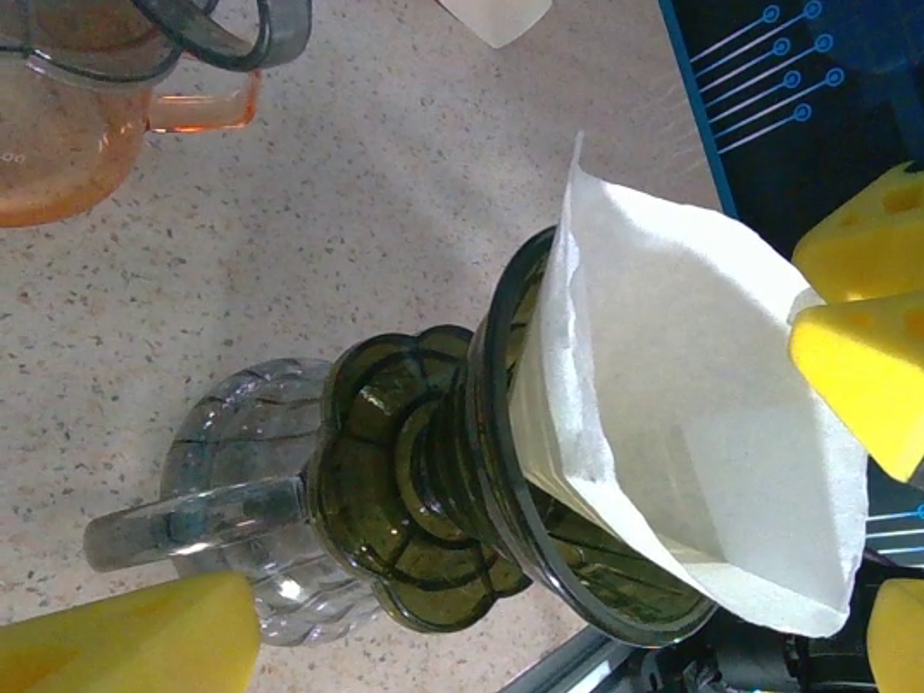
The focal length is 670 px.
How wide is the handle located at 190,523 where the fingers would close on it?
Answer: 1.5cm.
